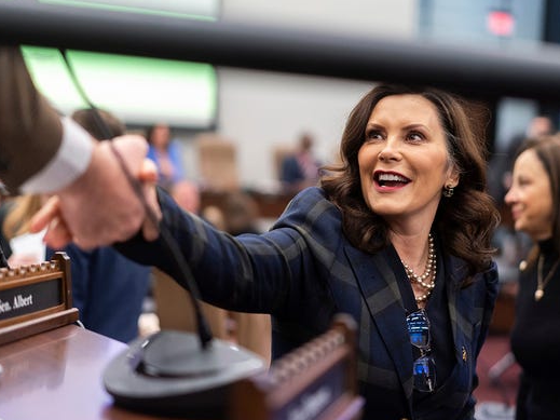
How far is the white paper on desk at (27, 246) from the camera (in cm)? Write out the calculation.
Opposite edges: (10, 247), (45, 247)
Actual size ≈ 9.8 cm
Size in the image = 45 − 10 = 35 px
Focal length ≈ 760 px
Depth = focal length × actual size / size in the image = 760 × 9.8 / 35 = 212.8 cm
